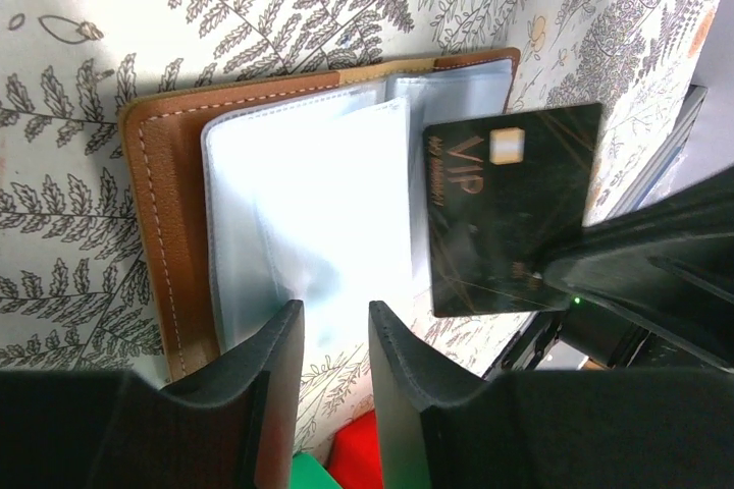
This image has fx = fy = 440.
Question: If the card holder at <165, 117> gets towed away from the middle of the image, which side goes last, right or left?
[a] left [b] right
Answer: [b]

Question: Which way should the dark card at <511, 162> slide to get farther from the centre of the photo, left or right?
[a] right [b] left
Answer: [a]

